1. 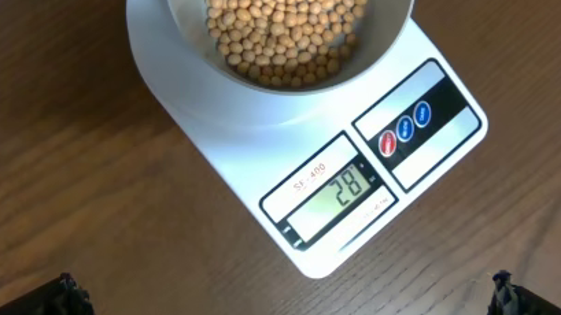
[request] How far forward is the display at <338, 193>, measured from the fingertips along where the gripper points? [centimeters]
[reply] About 15.7 cm.
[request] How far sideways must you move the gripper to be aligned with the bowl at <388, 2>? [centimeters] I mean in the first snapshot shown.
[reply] 5.0 cm right.
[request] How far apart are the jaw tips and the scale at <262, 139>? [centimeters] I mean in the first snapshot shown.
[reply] About 16.8 cm.
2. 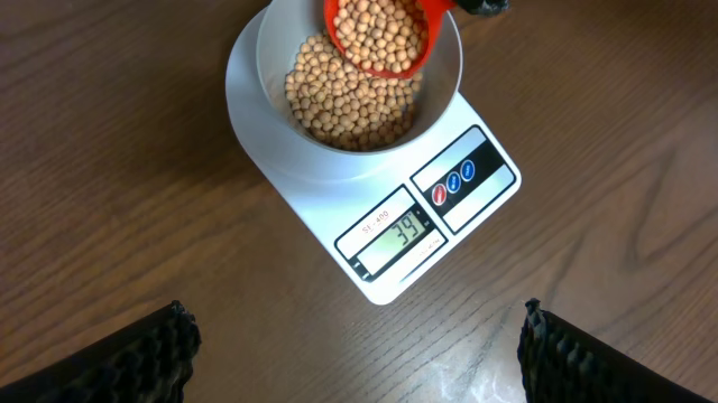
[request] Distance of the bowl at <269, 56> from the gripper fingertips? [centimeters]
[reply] About 18.1 cm.
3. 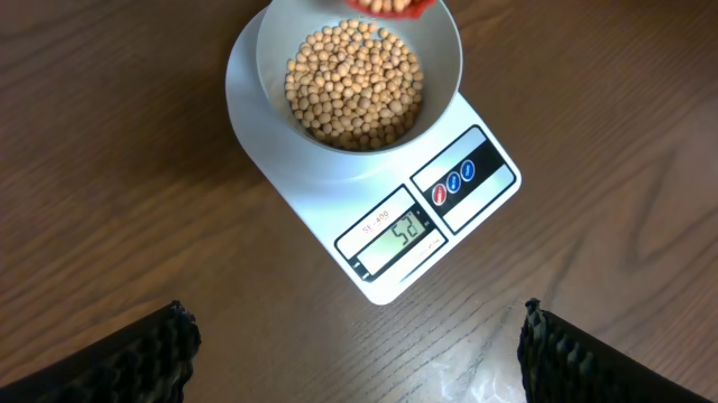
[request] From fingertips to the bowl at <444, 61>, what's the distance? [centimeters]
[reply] About 18.6 cm.
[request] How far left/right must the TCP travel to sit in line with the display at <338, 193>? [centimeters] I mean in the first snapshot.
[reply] 2.7 cm right.
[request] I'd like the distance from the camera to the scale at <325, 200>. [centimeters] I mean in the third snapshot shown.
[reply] About 25.6 cm.
